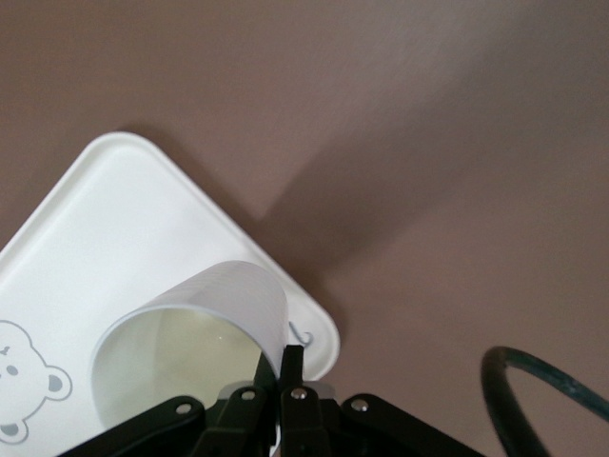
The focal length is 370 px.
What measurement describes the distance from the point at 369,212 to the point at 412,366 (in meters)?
0.119

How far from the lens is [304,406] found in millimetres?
111

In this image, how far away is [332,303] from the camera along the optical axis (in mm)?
263

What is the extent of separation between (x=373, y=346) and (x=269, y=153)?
156mm

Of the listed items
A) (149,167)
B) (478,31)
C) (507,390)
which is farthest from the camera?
(149,167)

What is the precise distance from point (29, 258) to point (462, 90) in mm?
319

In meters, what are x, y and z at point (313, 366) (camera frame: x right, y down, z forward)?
(0.005, 0.098, 0.266)

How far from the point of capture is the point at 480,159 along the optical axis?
23.4 centimetres

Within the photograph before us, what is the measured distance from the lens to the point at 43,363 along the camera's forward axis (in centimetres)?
28.5

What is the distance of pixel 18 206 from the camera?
0.263 metres

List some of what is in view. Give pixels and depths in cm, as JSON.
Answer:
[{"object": "tray", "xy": [114, 219], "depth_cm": 25.5}]

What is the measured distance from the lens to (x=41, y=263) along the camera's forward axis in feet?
0.872

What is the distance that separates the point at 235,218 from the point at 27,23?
0.181 meters

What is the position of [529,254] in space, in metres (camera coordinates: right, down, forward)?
(0.150, 0.017, 0.245)

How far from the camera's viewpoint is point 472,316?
0.258 meters

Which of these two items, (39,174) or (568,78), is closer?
(568,78)

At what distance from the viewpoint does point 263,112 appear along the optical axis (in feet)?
0.778

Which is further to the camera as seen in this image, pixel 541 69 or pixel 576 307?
pixel 576 307
